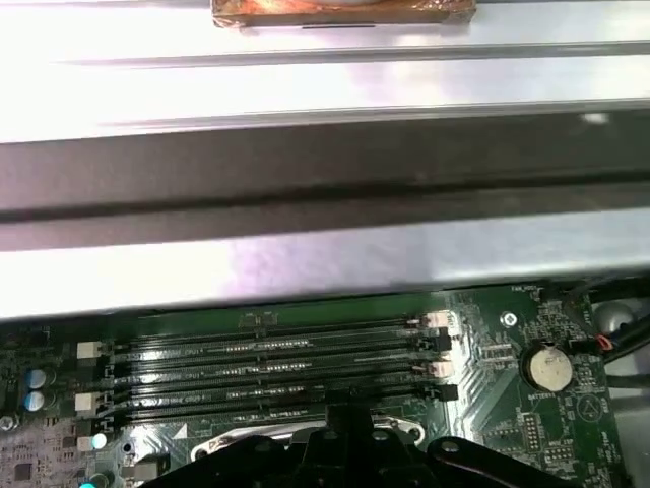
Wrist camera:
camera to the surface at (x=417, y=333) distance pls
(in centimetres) 18.4 centimetres
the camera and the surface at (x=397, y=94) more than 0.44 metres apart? no
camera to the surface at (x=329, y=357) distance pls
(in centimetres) 18.4 centimetres
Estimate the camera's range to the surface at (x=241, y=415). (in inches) 7.0 inches
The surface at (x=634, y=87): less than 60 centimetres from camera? yes
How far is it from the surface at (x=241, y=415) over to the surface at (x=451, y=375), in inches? 3.8 inches
